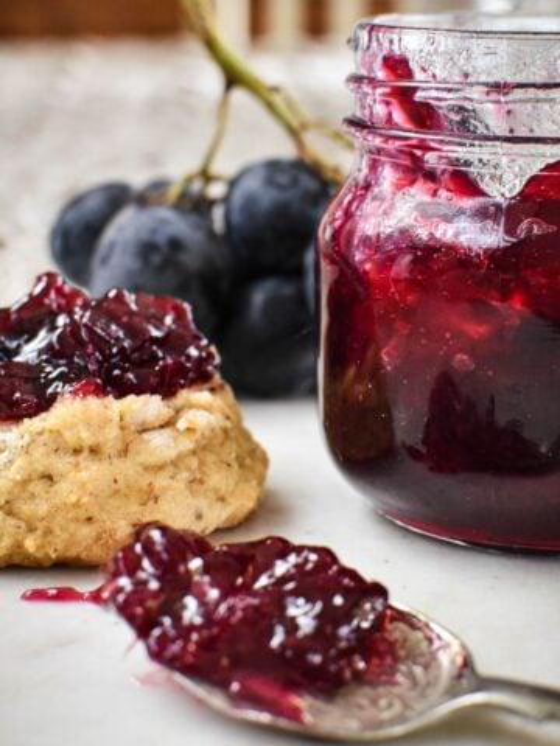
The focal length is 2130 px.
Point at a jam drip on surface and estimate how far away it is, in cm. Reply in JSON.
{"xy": [64, 594], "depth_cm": 29.8}
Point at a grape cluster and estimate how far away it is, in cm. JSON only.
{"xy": [213, 261], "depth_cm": 36.8}
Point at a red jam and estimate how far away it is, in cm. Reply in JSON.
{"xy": [248, 614], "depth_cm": 27.0}
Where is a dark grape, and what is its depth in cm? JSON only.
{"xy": [165, 258], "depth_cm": 36.3}
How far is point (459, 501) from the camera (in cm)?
30.3
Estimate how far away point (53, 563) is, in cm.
30.7
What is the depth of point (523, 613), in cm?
29.3
